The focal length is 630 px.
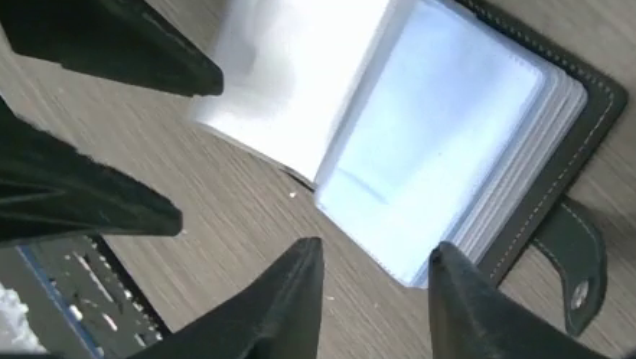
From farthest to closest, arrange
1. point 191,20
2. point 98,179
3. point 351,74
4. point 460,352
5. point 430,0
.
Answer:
point 191,20
point 351,74
point 430,0
point 98,179
point 460,352

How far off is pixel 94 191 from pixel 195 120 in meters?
0.121

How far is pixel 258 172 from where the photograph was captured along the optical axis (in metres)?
0.292

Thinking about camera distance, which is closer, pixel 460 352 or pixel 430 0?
pixel 460 352

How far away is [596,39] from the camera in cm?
19.2

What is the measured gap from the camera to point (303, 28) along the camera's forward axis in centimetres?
24.7

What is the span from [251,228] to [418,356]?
0.099m

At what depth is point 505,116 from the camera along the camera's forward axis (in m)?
0.202

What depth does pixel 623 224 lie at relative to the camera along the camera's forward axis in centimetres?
19.8

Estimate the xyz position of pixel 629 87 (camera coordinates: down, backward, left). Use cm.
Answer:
(-2.9, -18.9, -9.9)

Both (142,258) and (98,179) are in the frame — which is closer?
(98,179)

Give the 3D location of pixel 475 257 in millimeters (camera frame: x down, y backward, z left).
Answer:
(29, -228, -59)

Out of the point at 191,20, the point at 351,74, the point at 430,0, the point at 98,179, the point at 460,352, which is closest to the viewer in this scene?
the point at 460,352

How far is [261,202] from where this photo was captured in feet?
0.968

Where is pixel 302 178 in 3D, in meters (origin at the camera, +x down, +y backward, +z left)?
(-0.001, -0.268, 0.006)

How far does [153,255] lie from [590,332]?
0.231m

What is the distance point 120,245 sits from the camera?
0.366 metres

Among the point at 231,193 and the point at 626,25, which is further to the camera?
the point at 231,193

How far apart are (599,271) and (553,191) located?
0.104 feet

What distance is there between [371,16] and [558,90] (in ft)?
0.241

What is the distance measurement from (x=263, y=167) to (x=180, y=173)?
0.055m

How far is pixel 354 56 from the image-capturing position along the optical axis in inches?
9.18

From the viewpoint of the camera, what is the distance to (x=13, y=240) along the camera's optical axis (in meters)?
0.201
